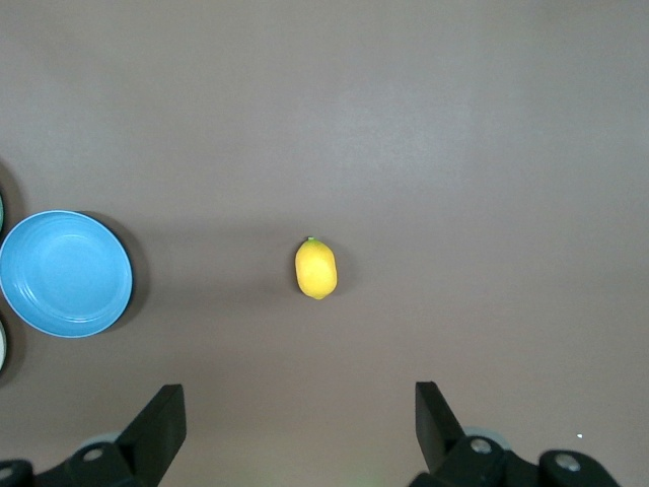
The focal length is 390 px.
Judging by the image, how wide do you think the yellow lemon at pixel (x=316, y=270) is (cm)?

roughly 5.8 centimetres

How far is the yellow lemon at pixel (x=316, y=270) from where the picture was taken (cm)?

roughly 55.2 centimetres

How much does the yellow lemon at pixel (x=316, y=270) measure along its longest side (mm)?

roughly 92 millimetres

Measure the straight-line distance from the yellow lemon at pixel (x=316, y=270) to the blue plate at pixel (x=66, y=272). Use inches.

roughly 15.3 inches

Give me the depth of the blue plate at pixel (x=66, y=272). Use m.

roughly 0.598 metres

